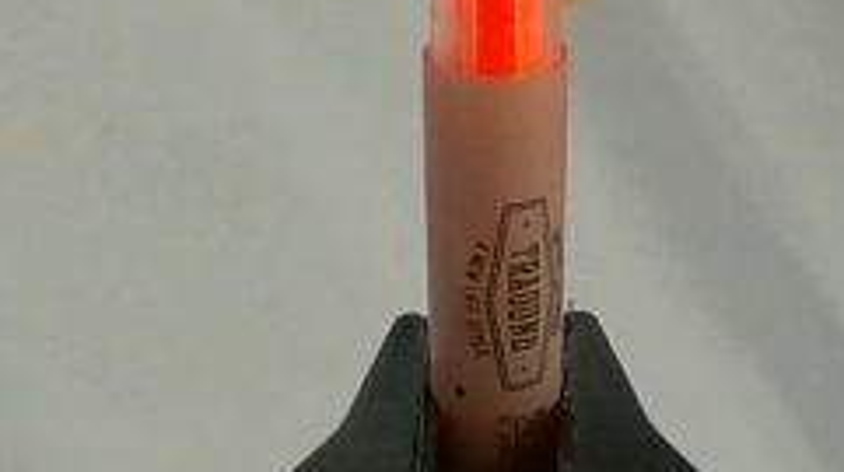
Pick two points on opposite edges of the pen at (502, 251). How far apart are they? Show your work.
Actual span ≈ 1.0 cm
Endpoints: (429, 251), (562, 251)
Span in pixels = 562 − 429 = 133 px
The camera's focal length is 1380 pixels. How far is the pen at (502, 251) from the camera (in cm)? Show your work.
Depth = focal length × actual span ÷ span in pixels = 1380 × 1.0 ÷ 133 = 10.4 cm
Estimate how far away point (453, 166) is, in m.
0.103
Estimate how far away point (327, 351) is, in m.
0.395
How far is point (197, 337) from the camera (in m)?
0.370
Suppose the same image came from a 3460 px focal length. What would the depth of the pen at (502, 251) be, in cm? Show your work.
Depth = focal length × actual span ÷ span in pixels = 3460 × 1.0 ÷ 133 = 26.0 cm
